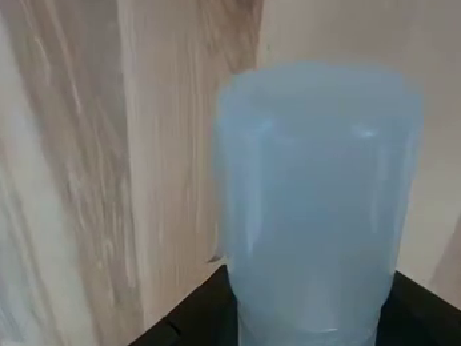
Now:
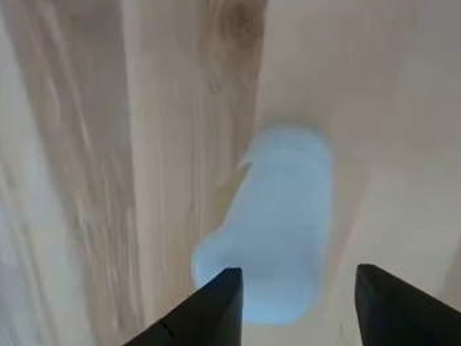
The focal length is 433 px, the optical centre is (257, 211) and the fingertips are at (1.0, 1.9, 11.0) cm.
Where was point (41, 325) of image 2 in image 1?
[36, 300]
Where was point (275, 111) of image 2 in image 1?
[275, 74]
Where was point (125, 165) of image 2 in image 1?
[120, 134]
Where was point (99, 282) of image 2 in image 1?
[93, 255]
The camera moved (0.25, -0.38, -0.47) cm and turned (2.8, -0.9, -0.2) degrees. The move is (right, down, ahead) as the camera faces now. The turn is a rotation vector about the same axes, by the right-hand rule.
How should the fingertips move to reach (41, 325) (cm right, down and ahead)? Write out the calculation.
In image 1: (36, 300)
Lens distortion: small
Corrected for the turn = (36, 300) rotated by (-2.8, 0.9, 0.2) degrees = (42, 321)
Parallax in y = 321 - 325 = -4 px, too small to triangulate
Depth: about 23.4 cm
Right of the camera = (x - centre x) * depth / focal length = (41 - 257) * 23.4 / 433 = -11.7 cm
Down from the camera = (y - centre y) * depth / focal length = (325 - 211) * 23.4 / 433 = 6.2 cm
Offset = (right, down, depth) - fingertips = (-11.7, 6.2, 23.4) - (1.0, 1.9, 11.0) = (-12.7, 4.3, 12.4) cm
Between the fingers? no
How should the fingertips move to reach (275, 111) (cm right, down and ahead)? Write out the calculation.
In image 1: (275, 74)
Lens distortion: small
Corrected for the turn = (275, 74) rotated by (-2.8, 0.9, 0.2) degrees = (282, 97)
Parallax in y = 97 - 111 = -14 px
Pixels from centre = 97 - 211 = -114 px
Depth = (focal length * move down - pixels from centre * move ahead) / parallax = (433 * (-0.38) - (-114) * (-0.47)) / (-14) = (-164.54 - 53.58) / (-14) = -218.12 / (-14) = 15.6 cm
Right of the camera = (x - centre x) * depth / focal length = (275 - 257) * 15.6 / 433 = 0.6 cm
Down from the camera = (y - centre y) * depth / focal length = (111 - 211) * 15.6 / 433 = -3.6 cm
Offset = (right, down, depth) - fingertips = (0.6, -3.6, 15.6) - (1.0, 1.9, 11.0) = (-0.4, -5.5, 4.6) cm
Between the fingers? no
